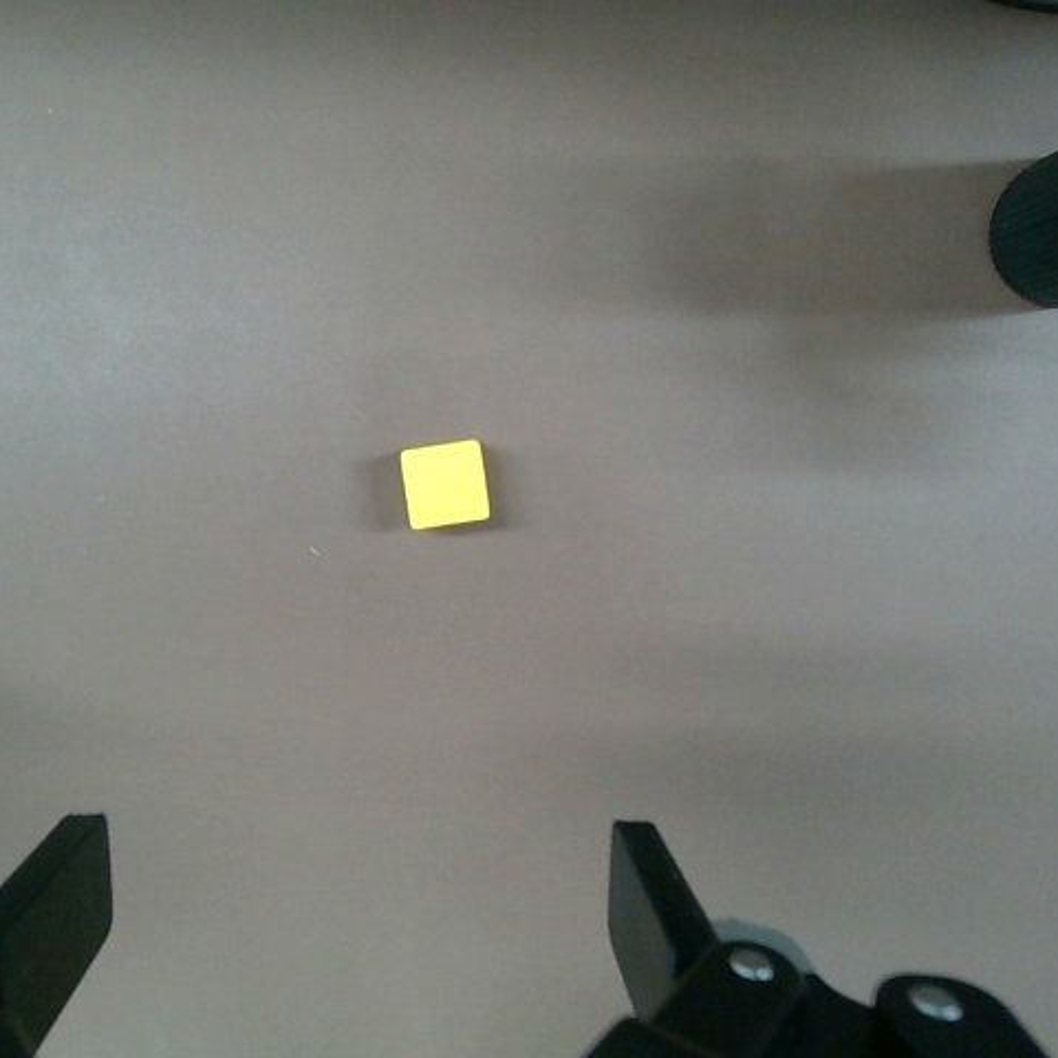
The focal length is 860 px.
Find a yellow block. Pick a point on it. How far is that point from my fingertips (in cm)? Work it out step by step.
Where the fingertips would meet: pixel (368, 843), depth ≈ 16.4 cm
Yellow block: pixel (446, 479), depth ≈ 52.6 cm
Ahead = object depth − fingertip depth = 52.6 − 16.4 = 36.2 cm
Right of the fingertips ≈ 2.4 cm
Down from the fingertips ≈ -9.2 cm
Distance = √(ahead² + right² + down²) = √(36.2² + 2.4² + (-9.2)²) = 37.4 cm
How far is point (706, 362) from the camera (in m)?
0.564
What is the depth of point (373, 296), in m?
0.565
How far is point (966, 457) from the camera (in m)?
0.567
